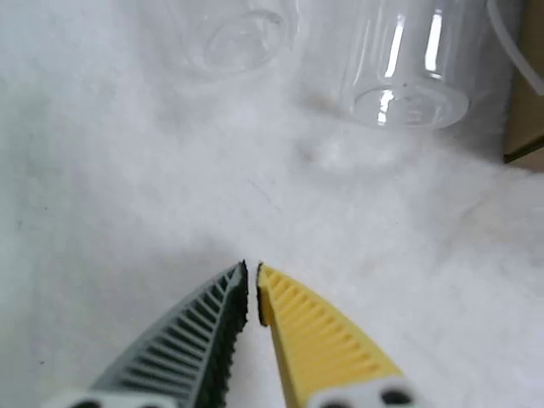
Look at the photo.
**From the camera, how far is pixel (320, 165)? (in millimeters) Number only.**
158

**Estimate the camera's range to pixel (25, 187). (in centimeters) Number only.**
16.2

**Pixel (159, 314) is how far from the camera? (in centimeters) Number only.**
15.0

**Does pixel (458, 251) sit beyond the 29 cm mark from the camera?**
no

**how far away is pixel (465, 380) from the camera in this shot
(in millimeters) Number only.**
139

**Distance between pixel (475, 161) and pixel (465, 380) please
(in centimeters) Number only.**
8.4

